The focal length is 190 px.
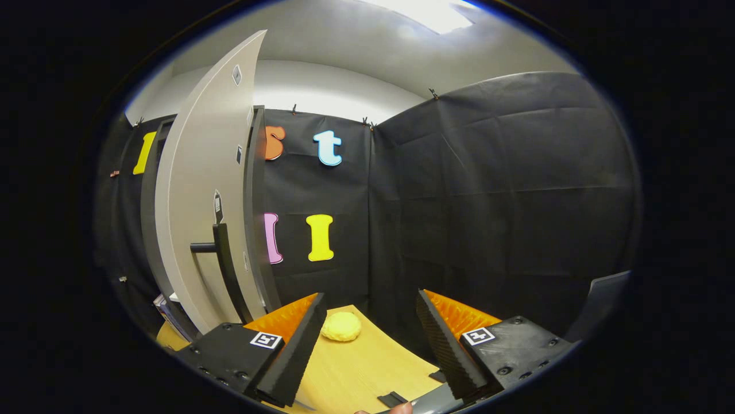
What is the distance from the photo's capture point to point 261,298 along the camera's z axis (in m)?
0.352

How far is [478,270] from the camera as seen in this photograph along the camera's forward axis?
0.577 metres

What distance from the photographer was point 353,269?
3.350 ft

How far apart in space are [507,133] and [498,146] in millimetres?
81

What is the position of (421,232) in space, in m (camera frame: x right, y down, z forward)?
(0.241, 0.108, 0.803)

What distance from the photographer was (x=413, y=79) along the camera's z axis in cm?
152.2

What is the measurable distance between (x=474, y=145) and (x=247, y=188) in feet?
2.523

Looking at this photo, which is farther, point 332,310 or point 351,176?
point 351,176

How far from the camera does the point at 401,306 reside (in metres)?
0.864

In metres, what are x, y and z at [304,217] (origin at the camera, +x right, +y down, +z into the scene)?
(-0.324, 0.035, 0.892)

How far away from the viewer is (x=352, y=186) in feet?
3.386

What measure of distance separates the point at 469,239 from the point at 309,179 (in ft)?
2.663

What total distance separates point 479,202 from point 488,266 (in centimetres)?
27.3

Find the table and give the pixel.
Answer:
(356,368)

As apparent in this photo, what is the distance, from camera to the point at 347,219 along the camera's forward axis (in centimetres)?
101.2

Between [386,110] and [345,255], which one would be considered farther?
[386,110]

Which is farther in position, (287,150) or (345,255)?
(345,255)

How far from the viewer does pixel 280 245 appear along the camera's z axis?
82.4cm
